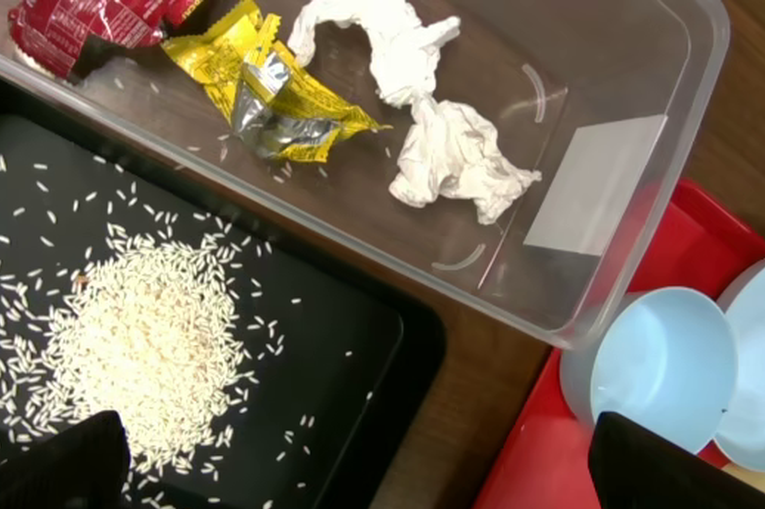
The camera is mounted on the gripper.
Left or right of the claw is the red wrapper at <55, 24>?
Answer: Left
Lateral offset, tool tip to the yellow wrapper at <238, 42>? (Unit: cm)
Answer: Left by 6 centimetres
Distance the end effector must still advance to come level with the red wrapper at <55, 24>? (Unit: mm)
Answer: Approx. 167 millimetres
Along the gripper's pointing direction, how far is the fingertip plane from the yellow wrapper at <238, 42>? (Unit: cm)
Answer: Approx. 20 centimetres
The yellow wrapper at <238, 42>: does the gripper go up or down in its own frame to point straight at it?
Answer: Up
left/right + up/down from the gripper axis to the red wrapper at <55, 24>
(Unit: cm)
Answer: Left by 14 centimetres, up by 8 centimetres
